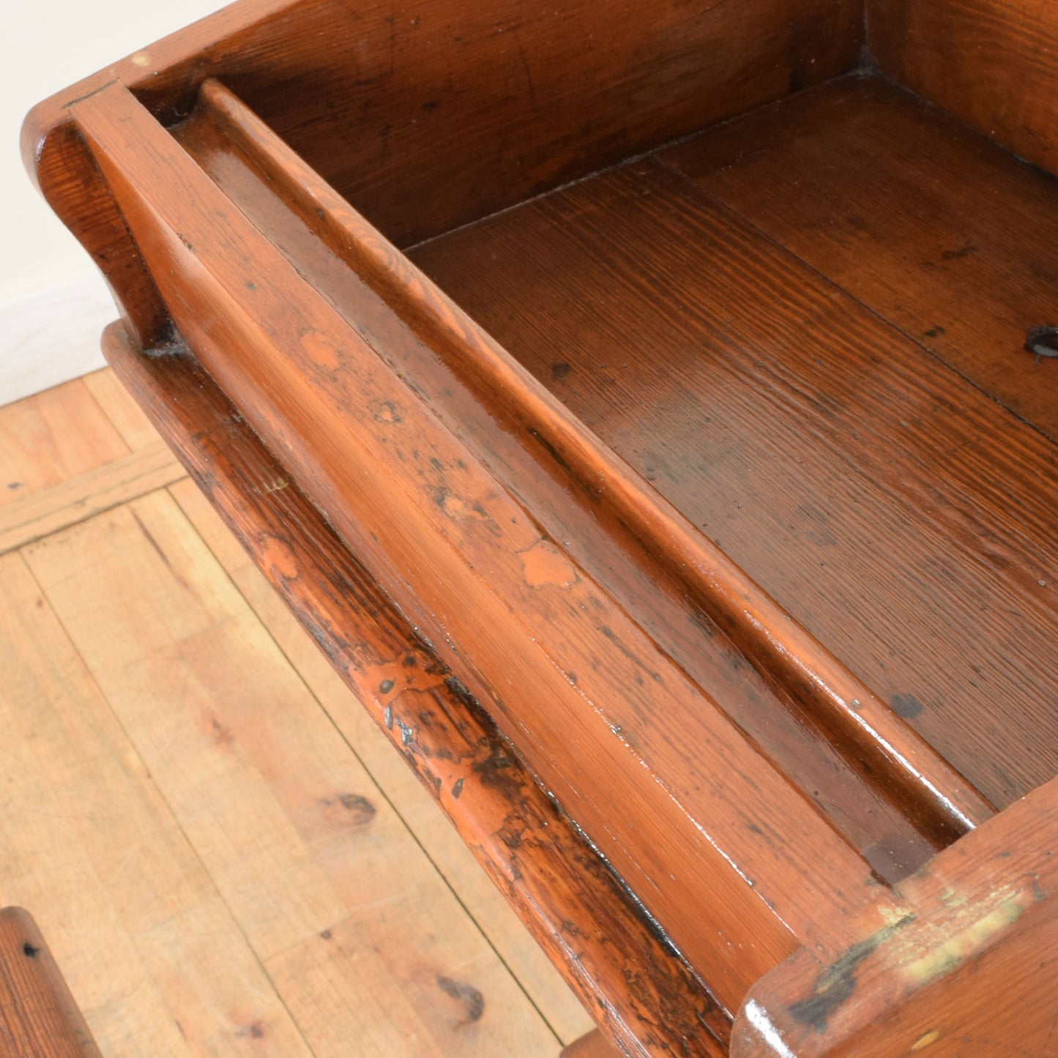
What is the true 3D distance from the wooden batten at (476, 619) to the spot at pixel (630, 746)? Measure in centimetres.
13.3 cm.
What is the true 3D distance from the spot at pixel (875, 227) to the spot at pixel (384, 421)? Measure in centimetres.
50.3 cm.
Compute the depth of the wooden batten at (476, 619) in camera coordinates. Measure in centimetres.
82.3 cm.
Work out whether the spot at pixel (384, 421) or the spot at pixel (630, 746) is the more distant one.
The spot at pixel (384, 421).
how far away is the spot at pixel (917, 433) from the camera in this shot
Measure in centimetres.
108.1 cm.
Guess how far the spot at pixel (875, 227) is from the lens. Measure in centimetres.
122.2 cm.
